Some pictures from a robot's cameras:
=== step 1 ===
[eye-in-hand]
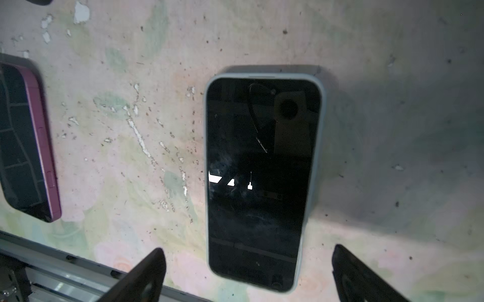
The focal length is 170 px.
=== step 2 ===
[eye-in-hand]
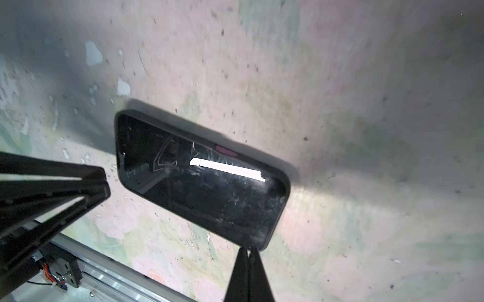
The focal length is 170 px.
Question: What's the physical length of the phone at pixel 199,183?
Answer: about 0.158 m

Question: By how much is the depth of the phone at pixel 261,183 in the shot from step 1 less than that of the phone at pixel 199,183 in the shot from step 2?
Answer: 0.029 m

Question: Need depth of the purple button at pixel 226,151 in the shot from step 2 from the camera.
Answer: about 0.129 m

